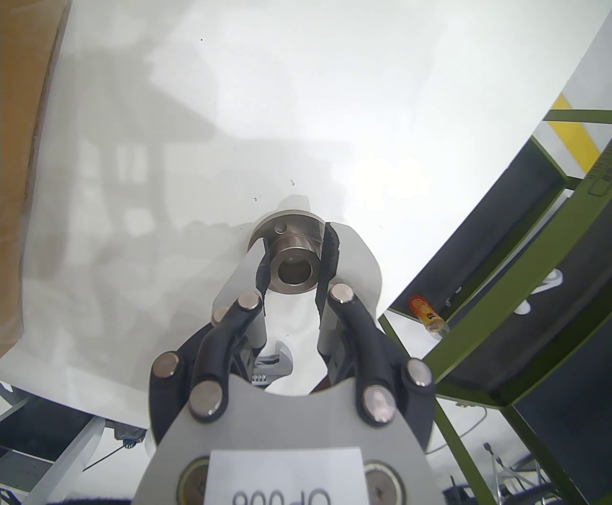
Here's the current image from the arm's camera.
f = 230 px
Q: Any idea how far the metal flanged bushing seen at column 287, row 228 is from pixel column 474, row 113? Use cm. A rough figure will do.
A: Roughly 12 cm.
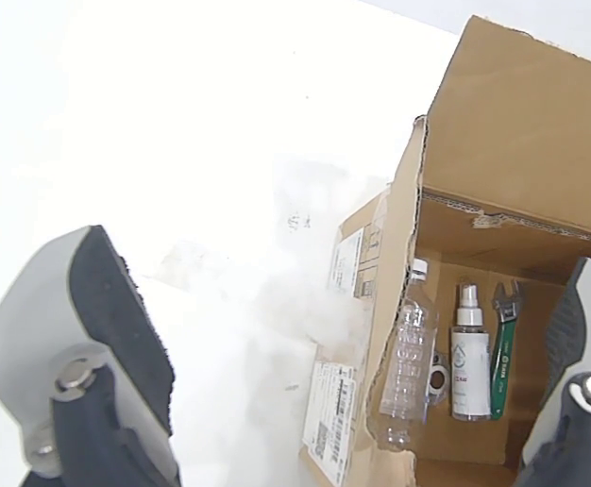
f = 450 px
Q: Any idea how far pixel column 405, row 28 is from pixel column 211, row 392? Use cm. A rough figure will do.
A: Roughly 46 cm.
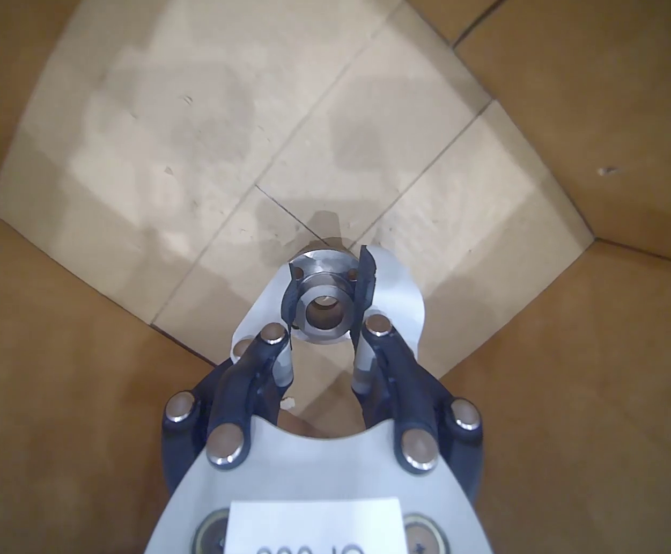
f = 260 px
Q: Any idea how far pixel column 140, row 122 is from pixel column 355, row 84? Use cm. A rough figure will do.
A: Roughly 10 cm.
